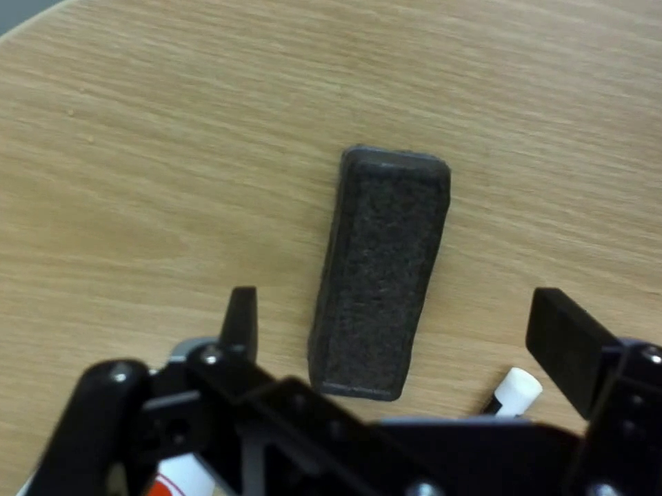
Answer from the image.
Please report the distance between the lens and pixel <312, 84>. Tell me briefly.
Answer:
From where the picture was taken, pixel <312, 84> is about 9.3 inches away.
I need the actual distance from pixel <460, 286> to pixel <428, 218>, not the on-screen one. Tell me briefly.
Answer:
A string stretched from pixel <460, 286> to pixel <428, 218> would measure 2.2 inches.
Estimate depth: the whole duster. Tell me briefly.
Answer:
The distance between the lens and the whole duster is 9.8 inches.
